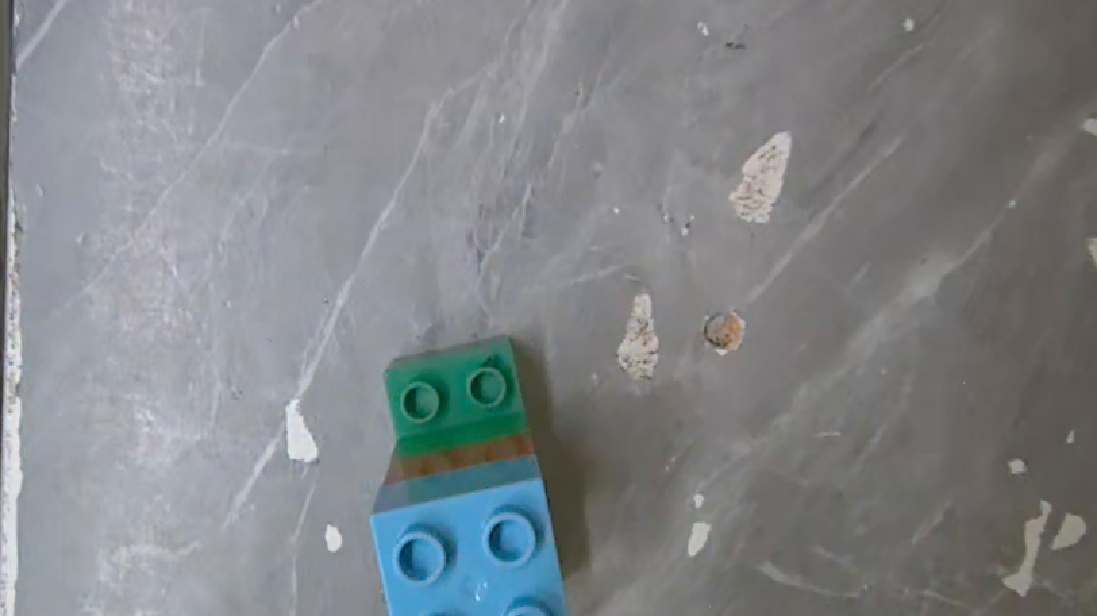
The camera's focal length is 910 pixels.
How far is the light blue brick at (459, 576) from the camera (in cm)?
16.8
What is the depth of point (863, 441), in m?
0.24
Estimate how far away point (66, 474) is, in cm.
24.5
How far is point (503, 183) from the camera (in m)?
0.23
